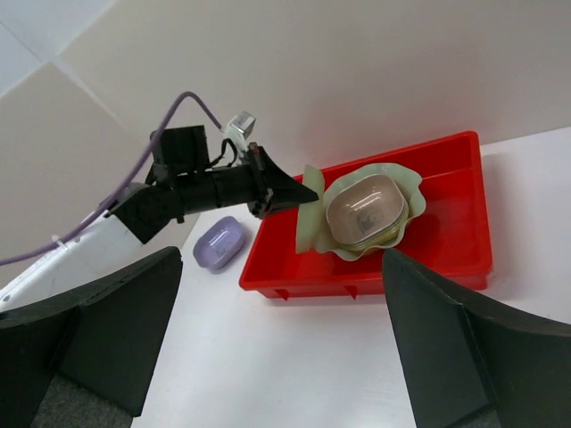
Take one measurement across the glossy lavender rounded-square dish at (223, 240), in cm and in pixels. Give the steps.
Real size ≈ 14.7 cm
Edges: (198, 264), (239, 223)
Size in the image = √((239 − 198)² + (264 − 223)²) = 58 px
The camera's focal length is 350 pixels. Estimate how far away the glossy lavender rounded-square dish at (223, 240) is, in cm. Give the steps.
Distance from the camera = focal length × real size ÷ size in the image = 350 × 14.7 ÷ 58 = 88.7 cm
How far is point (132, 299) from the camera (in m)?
0.106
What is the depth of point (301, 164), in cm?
85.8
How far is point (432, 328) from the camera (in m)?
0.096
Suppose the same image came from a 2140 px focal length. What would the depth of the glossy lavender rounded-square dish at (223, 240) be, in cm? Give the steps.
Distance from the camera = focal length × real size ÷ size in the image = 2140 × 14.7 ÷ 58 = 542.4 cm
